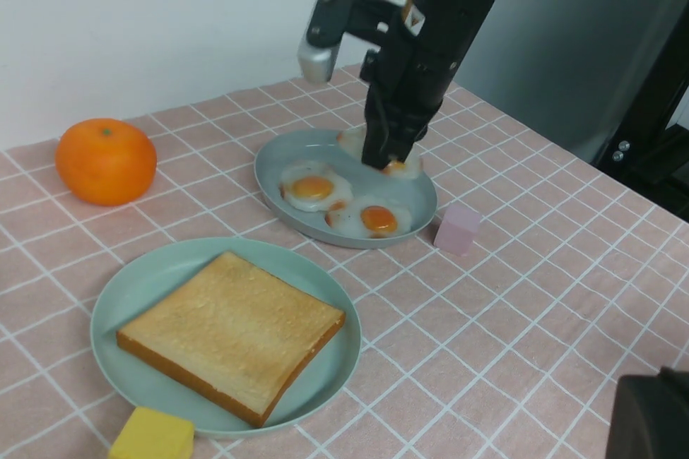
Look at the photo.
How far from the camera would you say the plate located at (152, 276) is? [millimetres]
approximately 521 mm
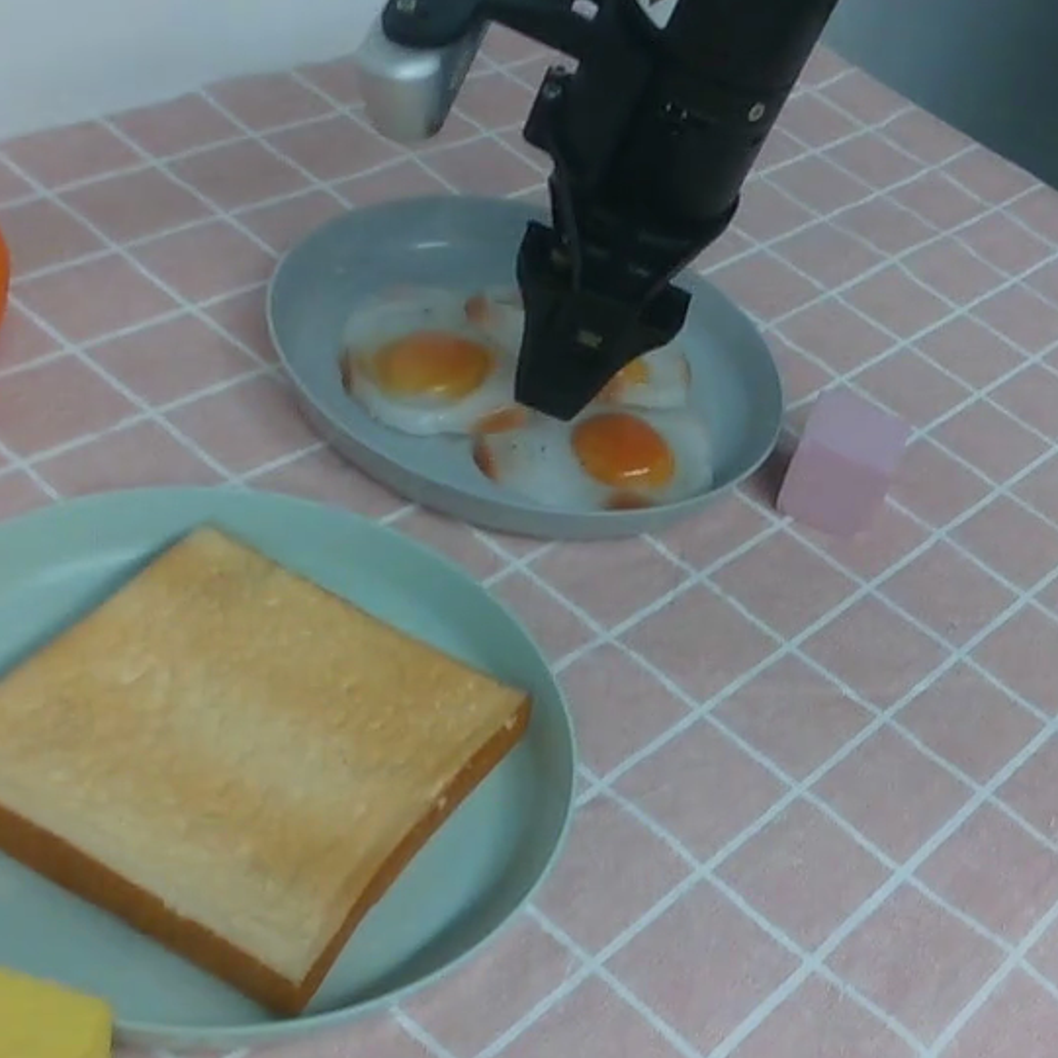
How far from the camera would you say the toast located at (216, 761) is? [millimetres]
approximately 468 mm
